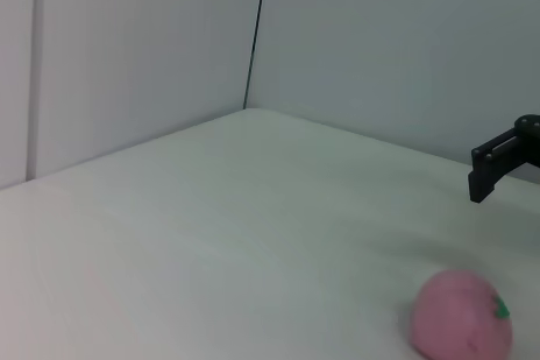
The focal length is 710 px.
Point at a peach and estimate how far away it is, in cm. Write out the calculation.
Pixel: (462, 323)
Endpoints: (413, 305), (511, 337)
Apparent size = sqrt((511 - 413)^2 + (337 - 305)^2) = 103 px
Physical size: about 5.7 cm
Depth = focal length * physical size / apparent size = 710 * 5.7 / 103 = 39.3 cm
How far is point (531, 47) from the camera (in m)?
0.771
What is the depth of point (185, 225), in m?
0.538
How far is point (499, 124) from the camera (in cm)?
80.5
